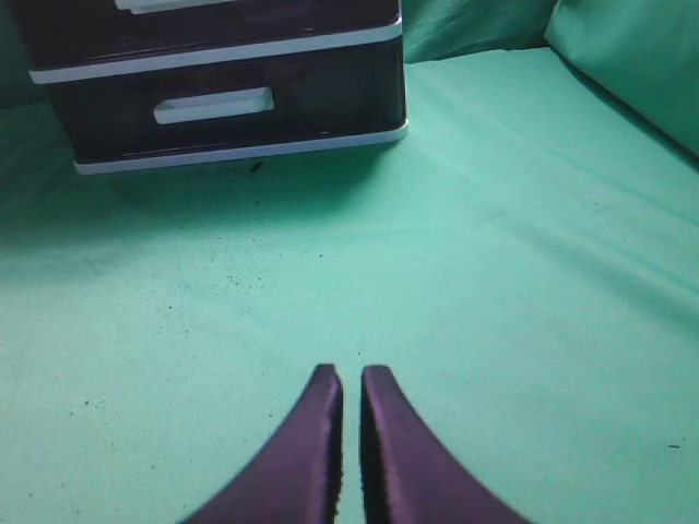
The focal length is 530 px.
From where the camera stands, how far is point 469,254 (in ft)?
1.120

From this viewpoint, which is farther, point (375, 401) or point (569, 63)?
point (569, 63)

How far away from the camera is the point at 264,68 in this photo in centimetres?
45.5

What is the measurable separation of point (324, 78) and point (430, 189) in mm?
139

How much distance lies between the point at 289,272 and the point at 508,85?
331 millimetres

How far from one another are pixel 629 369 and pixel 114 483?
0.248m

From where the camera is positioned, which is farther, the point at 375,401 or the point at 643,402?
the point at 643,402

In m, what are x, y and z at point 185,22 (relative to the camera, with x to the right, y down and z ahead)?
(-0.134, -0.177, 0.433)

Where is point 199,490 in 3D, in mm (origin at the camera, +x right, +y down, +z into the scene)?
(-68, 111, 241)

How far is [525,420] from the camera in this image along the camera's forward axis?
0.800 ft

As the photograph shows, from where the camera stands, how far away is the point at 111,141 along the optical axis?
506mm

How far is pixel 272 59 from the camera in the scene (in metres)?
0.451

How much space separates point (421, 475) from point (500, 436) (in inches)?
7.22

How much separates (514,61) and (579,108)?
0.138m

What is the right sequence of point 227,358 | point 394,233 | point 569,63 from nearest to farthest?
point 227,358 → point 394,233 → point 569,63

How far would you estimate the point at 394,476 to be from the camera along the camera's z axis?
2.90 inches

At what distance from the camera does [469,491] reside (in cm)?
7.0

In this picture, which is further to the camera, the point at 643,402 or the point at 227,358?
the point at 227,358

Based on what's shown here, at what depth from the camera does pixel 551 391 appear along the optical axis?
0.254 metres

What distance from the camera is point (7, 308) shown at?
0.372m

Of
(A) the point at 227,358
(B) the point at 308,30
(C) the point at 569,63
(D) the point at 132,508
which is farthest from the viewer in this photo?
(C) the point at 569,63

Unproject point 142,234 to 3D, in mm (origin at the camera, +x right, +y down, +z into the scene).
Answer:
(-164, -6, 422)

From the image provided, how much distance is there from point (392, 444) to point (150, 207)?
0.415 metres
